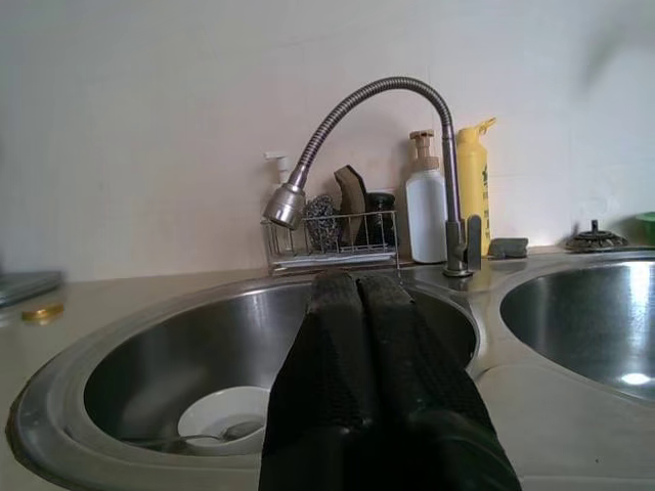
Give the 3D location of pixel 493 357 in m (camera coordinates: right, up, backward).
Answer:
(0.128, -0.089, -0.320)

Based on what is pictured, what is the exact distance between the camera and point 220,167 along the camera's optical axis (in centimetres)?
68.3

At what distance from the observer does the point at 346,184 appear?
57.9 cm

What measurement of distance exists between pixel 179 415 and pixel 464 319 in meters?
0.34

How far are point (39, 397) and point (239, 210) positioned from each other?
410 mm

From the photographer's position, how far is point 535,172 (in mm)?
607

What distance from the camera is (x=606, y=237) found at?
0.56 meters

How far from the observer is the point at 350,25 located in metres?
0.61

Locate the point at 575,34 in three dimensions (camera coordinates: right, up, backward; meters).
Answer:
(0.342, 0.290, -0.573)

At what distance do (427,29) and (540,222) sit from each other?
330 mm

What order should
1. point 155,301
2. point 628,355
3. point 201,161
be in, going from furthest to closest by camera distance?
1. point 201,161
2. point 155,301
3. point 628,355

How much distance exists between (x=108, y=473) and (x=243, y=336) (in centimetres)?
33.8

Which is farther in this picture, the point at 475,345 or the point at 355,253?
the point at 355,253

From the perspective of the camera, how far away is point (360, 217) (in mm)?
594

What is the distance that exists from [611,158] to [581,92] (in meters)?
0.10

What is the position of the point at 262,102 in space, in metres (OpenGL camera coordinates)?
(-0.105, 0.222, -0.654)

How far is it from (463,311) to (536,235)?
272 millimetres

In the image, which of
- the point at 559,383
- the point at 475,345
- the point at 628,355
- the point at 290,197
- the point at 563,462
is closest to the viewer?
the point at 563,462

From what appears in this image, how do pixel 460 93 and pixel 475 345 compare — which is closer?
pixel 475 345

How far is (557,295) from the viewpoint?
1.661 feet

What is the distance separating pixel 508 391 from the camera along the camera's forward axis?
270mm

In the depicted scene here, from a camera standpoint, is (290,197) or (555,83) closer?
(290,197)

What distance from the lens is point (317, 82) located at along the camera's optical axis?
635 millimetres
